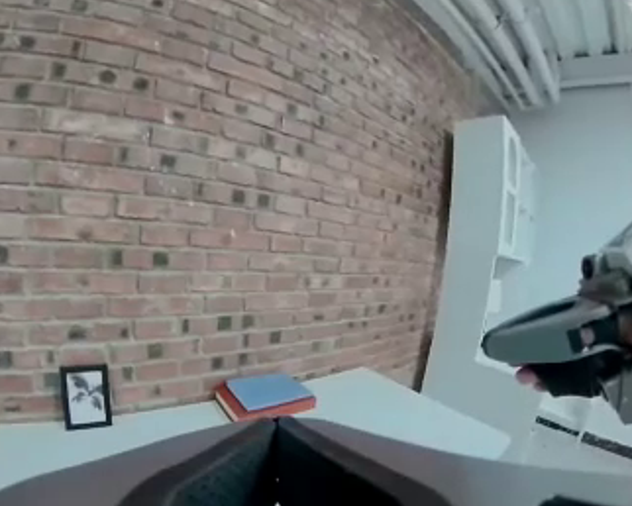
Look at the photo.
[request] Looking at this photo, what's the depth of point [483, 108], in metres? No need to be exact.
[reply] 1.88 m
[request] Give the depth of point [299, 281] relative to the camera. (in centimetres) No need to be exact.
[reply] 93 cm
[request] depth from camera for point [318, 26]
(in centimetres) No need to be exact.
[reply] 90 cm
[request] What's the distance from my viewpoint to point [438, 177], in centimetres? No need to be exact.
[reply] 147 cm
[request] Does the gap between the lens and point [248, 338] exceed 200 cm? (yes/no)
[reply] no
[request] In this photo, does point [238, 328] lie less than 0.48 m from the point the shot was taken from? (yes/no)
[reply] no
